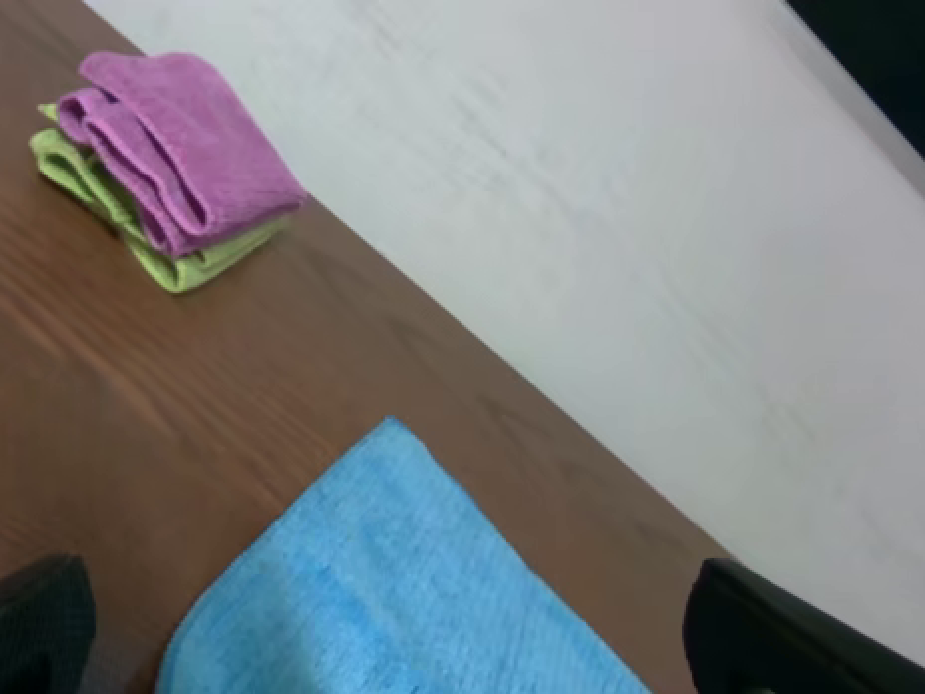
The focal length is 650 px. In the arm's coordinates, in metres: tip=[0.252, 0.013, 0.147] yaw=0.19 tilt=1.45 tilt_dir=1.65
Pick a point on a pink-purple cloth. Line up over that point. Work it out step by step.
Pink-purple cloth: at (172, 132)
Spot straight below the gripper: below the image
Gap right in the image ~ -0.075 m
Gap up in the image ~ 0.288 m
Image right, in the arm's axes = (cos(yaw), sin(yaw)) = (cos(0.19), sin(0.19)) = (0.982, 0.189)
Image up, in the arm's axes = (-sin(yaw), cos(yaw)) = (-0.189, 0.982)
Move = gap right * image right + gap up * image up = -0.075 * (0.982, 0.189) + 0.288 * (-0.189, 0.982) = (-0.128, 0.269) m
New position = tip + move = (0.252, 0.013) + (-0.128, 0.269) = (0.124, 0.282) m
Length of the move = sqrt((-0.128)**2 + 0.269**2) = 0.298 m
Lined up already (within 0.02 m)? 0.298 >= 0.02, so no
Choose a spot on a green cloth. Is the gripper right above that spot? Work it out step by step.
Green cloth: at (70, 168)
Spot straight below the gripper: below the image
Gap right in the image ~ -0.108 m
Gap up in the image ~ 0.294 m
Image right, in the arm's axes = (cos(yaw), sin(yaw)) = (cos(0.19), sin(0.19)) = (0.982, 0.189)
Image up, in the arm's axes = (-sin(yaw), cos(yaw)) = (-0.189, 0.982)
Move = gap right * image right + gap up * image up = -0.108 * (0.982, 0.189) + 0.294 * (-0.189, 0.982) = (-0.162, 0.268) m
New position = tip + move = (0.252, 0.013) + (-0.162, 0.268) = (0.090, 0.281) m
Length of the move = sqrt((-0.162)**2 + 0.268**2) = 0.313 m
Lined up (within 0.02 m)? 0.313 >= 0.02, so no
